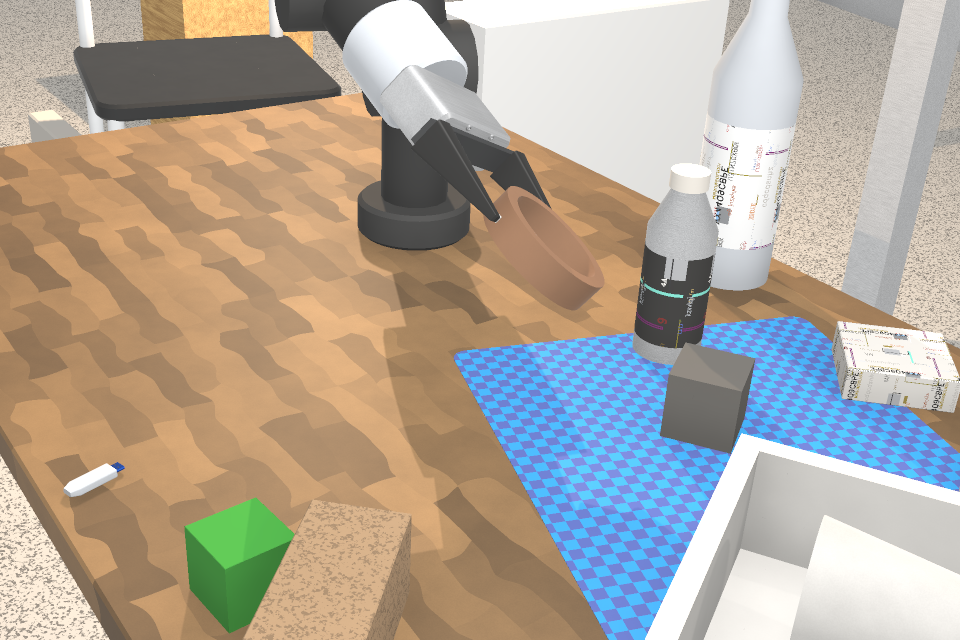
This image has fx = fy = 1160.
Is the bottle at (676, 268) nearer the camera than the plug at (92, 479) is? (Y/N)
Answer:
N
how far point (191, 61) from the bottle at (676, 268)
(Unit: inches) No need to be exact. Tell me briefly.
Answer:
The direct distance between point (191, 61) and the bottle at (676, 268) works out to 63 inches.
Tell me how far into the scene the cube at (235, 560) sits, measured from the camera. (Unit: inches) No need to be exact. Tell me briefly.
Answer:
The cube at (235, 560) appears at a camera distance of 24 inches.
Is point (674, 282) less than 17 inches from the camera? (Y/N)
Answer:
N
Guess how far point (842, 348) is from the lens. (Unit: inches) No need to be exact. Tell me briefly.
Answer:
From where the picture was taken, point (842, 348) is about 36 inches away.
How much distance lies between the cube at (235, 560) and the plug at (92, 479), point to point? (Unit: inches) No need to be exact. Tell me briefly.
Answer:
A string stretched from the cube at (235, 560) to the plug at (92, 479) would measure 7 inches.
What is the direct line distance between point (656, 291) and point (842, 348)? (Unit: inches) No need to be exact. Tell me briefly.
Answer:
The straight-line distance between point (656, 291) and point (842, 348) is 6 inches.
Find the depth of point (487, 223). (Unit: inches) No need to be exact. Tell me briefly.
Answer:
Point (487, 223) has a depth from the camera of 31 inches.
